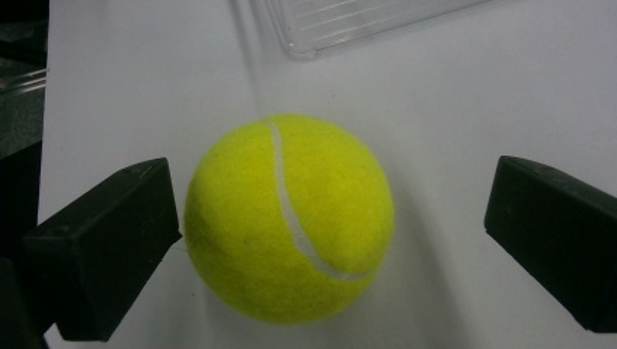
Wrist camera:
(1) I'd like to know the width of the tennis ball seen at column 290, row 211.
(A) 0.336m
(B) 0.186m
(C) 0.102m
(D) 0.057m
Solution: D
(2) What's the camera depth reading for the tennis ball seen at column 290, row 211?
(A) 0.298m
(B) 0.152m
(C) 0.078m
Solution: C
